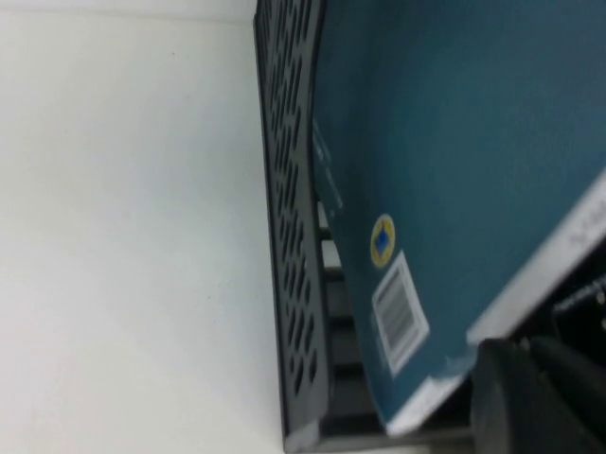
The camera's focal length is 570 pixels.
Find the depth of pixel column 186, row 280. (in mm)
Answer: 325
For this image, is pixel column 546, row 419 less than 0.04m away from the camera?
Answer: no
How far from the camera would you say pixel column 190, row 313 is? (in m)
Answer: 0.316
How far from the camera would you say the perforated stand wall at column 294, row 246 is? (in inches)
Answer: 10.8
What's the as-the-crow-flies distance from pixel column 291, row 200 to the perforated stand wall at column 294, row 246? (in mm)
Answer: 24
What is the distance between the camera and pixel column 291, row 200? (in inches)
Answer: 11.1
